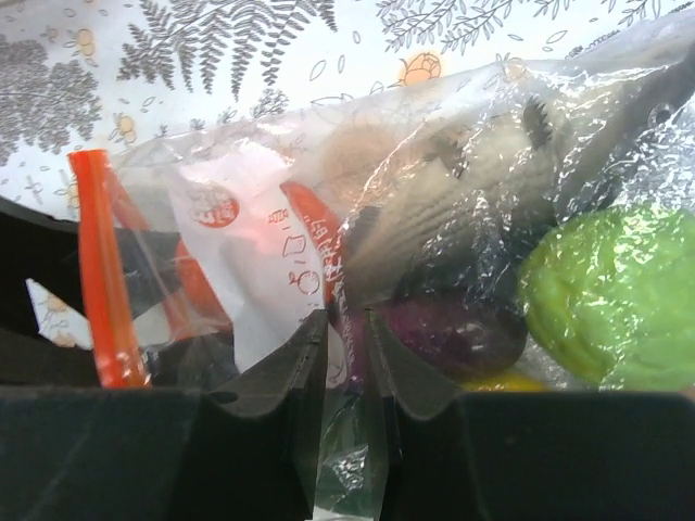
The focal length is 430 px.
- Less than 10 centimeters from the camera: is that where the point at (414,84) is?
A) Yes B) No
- B) No
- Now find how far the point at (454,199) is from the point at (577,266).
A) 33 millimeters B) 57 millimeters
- B) 57 millimeters
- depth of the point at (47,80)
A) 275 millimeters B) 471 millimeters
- A) 275 millimeters
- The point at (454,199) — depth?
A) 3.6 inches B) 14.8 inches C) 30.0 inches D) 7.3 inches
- D) 7.3 inches
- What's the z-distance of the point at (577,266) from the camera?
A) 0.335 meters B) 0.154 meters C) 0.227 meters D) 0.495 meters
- B) 0.154 meters
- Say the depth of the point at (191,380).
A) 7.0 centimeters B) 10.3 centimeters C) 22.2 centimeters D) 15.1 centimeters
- D) 15.1 centimeters
